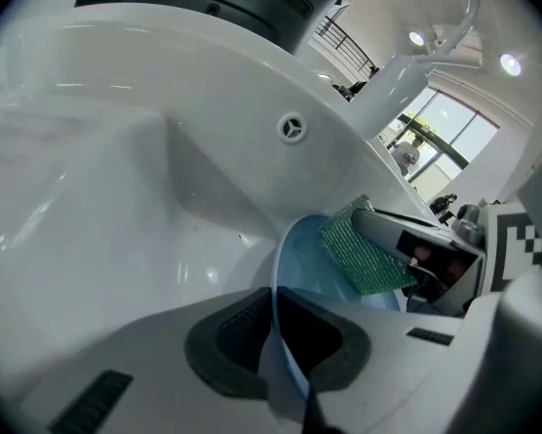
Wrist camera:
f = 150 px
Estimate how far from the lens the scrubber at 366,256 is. 15.5 centimeters.
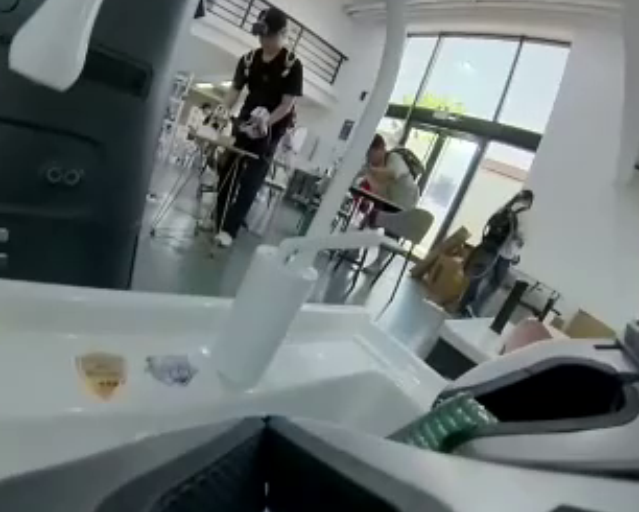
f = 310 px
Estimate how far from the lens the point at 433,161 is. 528.1 centimeters.
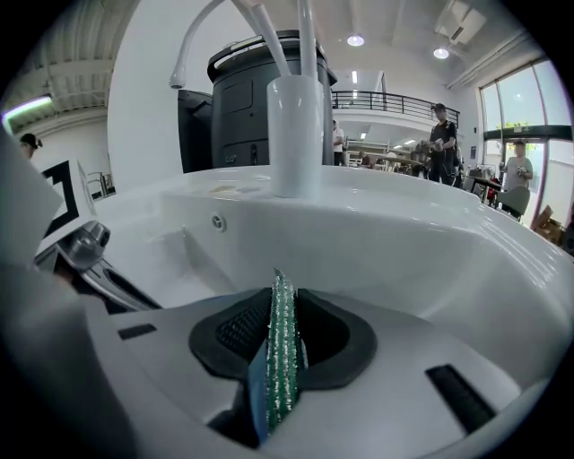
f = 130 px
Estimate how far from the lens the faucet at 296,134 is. 10.5 centimeters.
